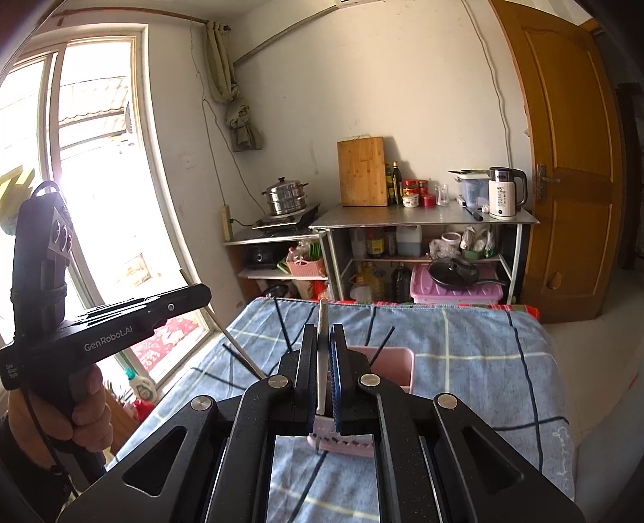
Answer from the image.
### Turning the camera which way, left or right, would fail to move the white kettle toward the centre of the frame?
left

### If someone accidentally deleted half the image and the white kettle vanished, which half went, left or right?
right

